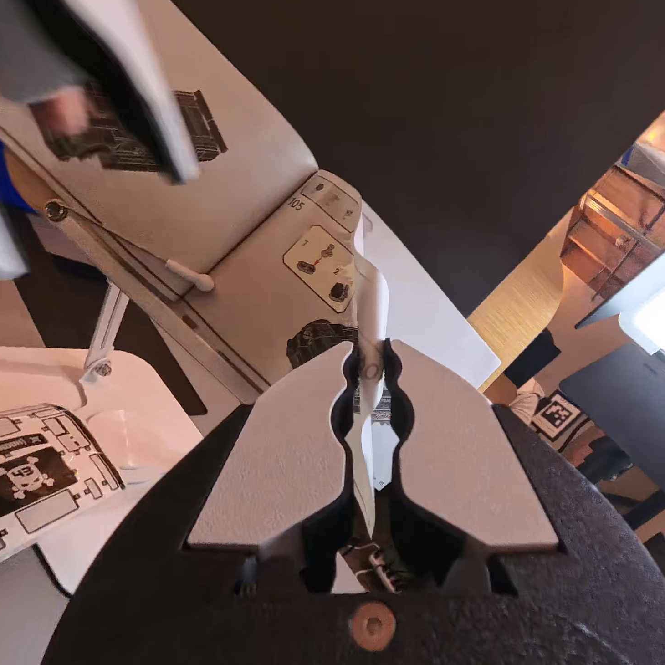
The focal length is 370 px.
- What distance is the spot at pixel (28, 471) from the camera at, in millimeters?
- 258 mm.
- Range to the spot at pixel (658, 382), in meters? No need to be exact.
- 0.28 m.
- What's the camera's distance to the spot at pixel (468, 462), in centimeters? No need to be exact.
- 7 cm.
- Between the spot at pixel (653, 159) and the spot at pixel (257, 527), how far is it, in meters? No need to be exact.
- 3.46 m.
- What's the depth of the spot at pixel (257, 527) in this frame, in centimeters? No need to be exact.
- 6 cm.
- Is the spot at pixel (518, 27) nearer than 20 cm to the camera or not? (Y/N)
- N.
